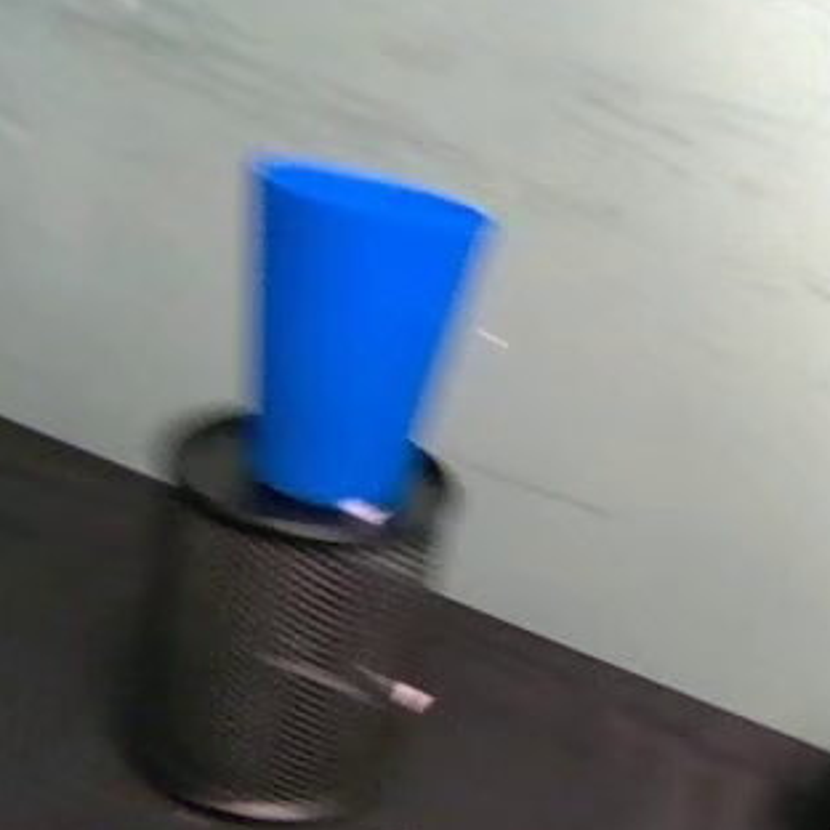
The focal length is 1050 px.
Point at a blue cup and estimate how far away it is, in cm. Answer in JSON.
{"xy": [365, 259], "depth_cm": 25.0}
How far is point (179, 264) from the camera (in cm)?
75.3
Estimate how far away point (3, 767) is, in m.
0.300
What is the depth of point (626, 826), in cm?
34.5
